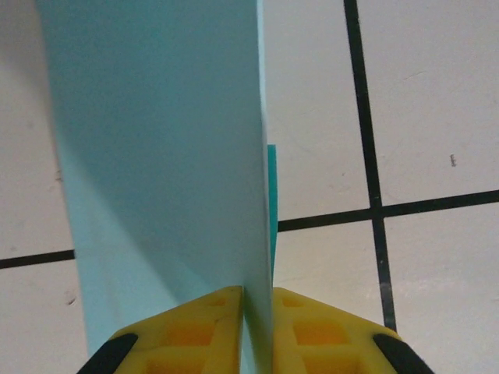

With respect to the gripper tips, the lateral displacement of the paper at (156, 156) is 33 mm to the left.
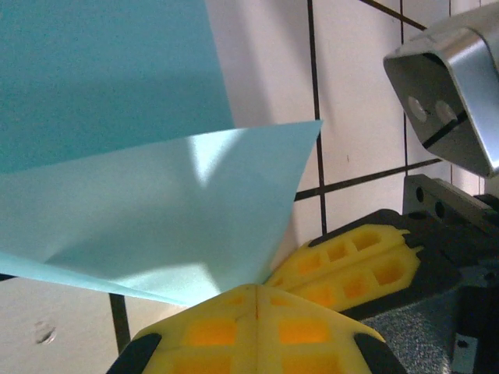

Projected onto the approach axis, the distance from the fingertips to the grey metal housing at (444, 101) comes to 20 mm.
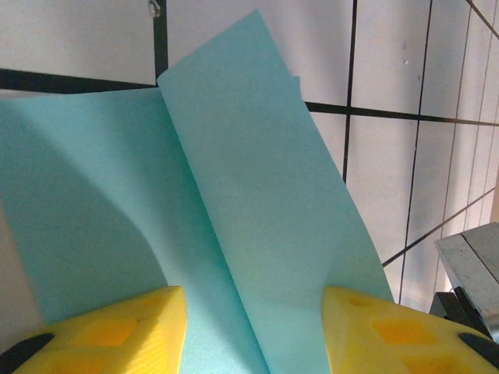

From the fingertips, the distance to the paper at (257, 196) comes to 33 mm.
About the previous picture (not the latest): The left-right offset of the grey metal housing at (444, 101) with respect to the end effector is 54 mm to the right.
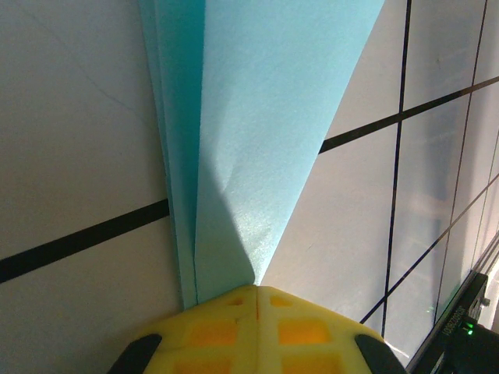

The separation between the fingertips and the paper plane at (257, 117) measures 55 mm.
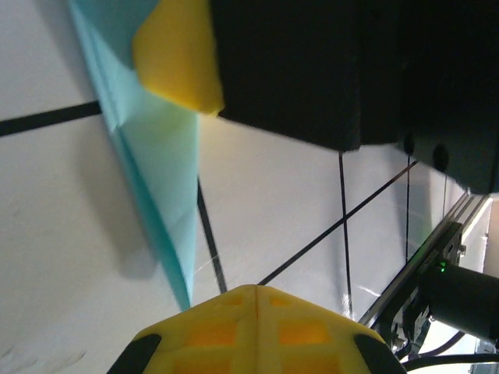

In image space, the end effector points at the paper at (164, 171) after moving up.
